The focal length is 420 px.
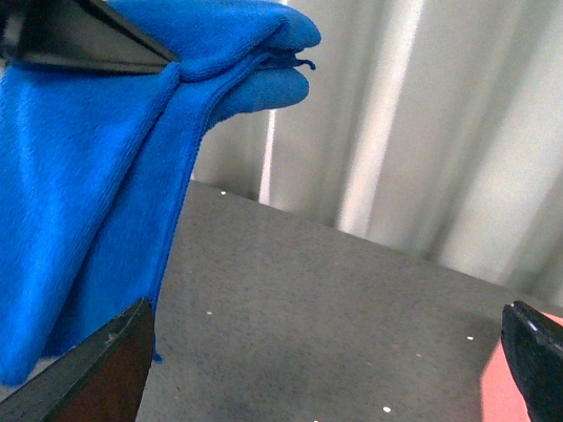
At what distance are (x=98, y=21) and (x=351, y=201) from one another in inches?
18.37

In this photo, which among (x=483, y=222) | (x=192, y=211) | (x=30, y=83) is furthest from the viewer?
(x=192, y=211)

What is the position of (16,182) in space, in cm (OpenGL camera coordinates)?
(-13.0, 1.4, -20.5)

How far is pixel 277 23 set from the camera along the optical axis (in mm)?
208

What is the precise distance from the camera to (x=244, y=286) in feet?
1.775

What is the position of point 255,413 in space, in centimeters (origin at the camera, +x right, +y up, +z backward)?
(-2.5, -19.6, -39.9)

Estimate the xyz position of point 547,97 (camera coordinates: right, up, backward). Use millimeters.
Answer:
(291, 125, -452)

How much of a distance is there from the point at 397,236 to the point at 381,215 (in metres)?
0.051

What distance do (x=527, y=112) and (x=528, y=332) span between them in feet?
1.524

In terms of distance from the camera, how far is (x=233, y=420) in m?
0.391

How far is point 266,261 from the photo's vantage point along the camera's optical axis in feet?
1.920

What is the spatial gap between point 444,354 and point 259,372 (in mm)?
218

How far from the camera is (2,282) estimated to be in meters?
0.205

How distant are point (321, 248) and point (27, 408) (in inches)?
22.38

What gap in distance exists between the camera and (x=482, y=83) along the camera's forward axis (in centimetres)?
48.7

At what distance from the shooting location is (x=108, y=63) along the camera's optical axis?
0.196 meters

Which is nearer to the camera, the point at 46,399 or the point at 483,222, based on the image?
the point at 46,399

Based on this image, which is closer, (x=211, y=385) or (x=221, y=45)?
(x=221, y=45)

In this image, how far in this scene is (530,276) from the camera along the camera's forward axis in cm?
59.3

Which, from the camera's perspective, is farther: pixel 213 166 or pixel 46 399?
pixel 213 166

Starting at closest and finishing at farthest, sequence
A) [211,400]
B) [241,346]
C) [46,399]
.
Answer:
[46,399]
[211,400]
[241,346]

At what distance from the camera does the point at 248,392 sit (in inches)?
16.39

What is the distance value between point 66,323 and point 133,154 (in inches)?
3.65
